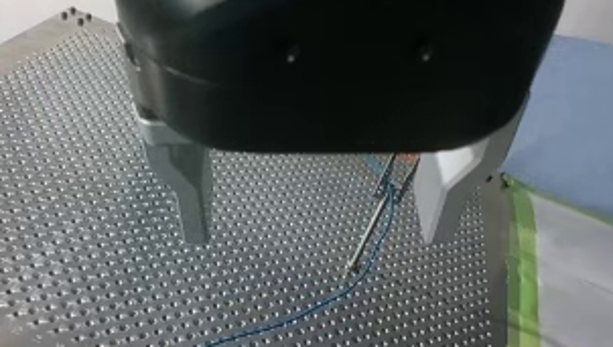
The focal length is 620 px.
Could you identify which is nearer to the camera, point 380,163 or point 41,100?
point 41,100

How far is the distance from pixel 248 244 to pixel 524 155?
754mm

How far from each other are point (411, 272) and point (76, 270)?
402mm

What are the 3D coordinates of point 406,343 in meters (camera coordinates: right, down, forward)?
(0.109, 0.185, 0.668)

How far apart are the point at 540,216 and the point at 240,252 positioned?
21.42 inches

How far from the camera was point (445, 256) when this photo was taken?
2.715ft

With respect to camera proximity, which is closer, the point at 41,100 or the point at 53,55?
the point at 41,100

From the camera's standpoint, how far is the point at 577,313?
82.6 centimetres

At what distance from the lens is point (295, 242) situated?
75.1cm

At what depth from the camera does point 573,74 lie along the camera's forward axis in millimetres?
1233

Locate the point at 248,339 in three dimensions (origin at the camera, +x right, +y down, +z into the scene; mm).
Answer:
(-57, 165, 602)

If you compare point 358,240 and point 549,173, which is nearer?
point 358,240

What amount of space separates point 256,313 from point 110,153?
302mm

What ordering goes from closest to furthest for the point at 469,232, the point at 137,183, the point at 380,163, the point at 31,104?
the point at 137,183 < the point at 31,104 < the point at 469,232 < the point at 380,163

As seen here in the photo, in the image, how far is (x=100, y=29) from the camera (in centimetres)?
105.9

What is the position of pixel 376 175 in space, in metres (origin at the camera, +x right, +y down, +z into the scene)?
(0.106, 0.003, 0.947)

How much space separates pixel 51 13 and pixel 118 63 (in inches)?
29.57

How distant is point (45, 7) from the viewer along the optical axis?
158.3 cm

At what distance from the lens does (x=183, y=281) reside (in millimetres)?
638

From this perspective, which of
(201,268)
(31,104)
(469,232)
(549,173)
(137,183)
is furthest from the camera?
(549,173)

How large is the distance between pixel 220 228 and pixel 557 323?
17.31 inches

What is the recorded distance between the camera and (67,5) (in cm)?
156.9

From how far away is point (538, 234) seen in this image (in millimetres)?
958
